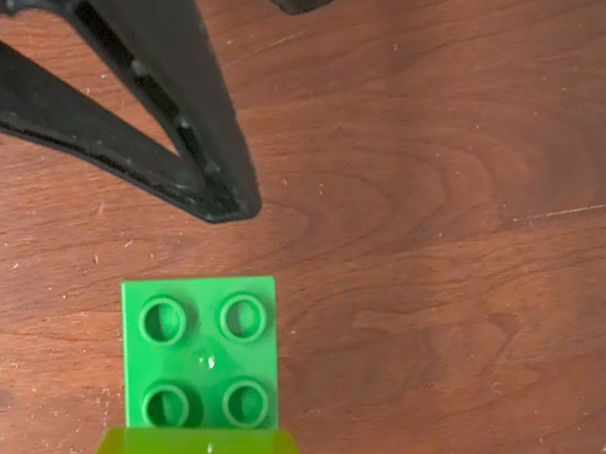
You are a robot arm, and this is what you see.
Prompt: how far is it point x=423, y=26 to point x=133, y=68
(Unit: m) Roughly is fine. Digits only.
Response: 0.20

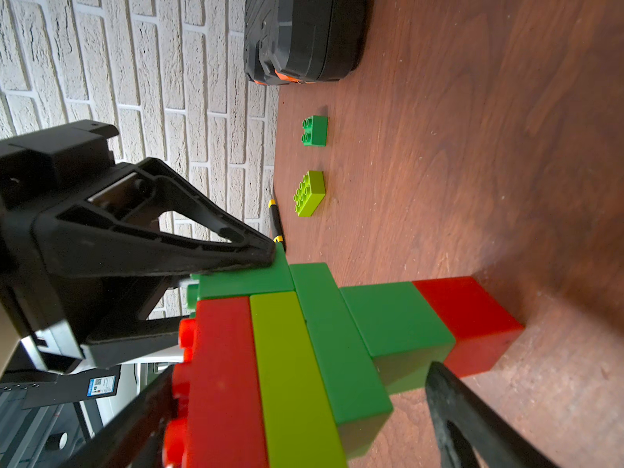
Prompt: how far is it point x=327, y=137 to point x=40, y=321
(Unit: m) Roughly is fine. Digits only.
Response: 0.27

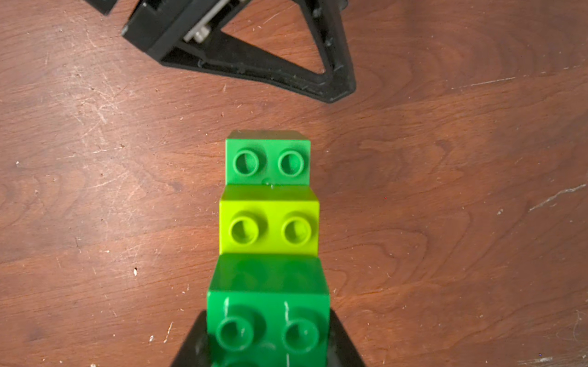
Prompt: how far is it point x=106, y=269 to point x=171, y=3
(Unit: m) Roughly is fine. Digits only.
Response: 0.24

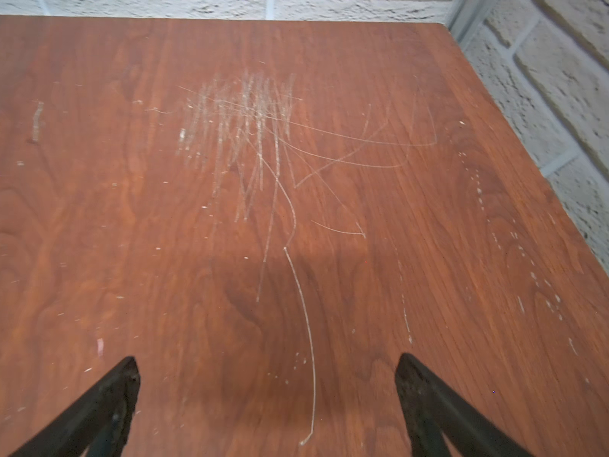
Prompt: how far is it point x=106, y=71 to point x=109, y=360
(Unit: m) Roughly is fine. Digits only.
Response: 0.27

